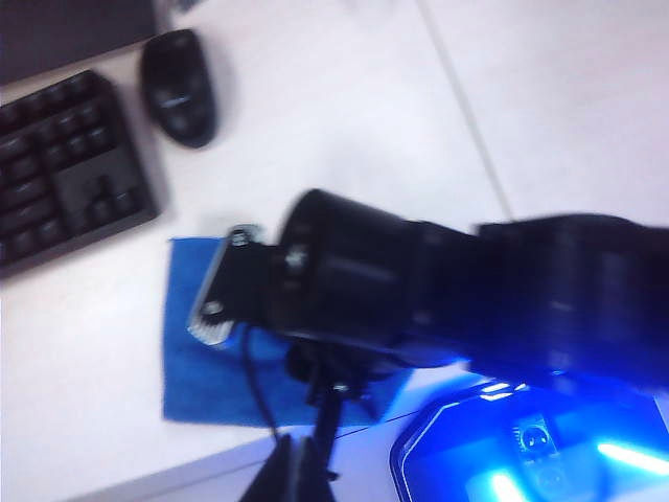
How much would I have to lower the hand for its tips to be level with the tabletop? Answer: 0.292 m.
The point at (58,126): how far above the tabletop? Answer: 0.040 m.
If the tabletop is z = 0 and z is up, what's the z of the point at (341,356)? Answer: 0.098 m.
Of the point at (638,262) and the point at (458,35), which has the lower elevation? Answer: The point at (458,35).
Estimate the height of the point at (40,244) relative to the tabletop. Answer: 0.027 m.
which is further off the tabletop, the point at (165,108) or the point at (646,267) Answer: The point at (646,267).
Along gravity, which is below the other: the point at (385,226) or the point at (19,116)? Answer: The point at (19,116).
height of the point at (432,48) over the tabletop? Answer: 0.000 m.
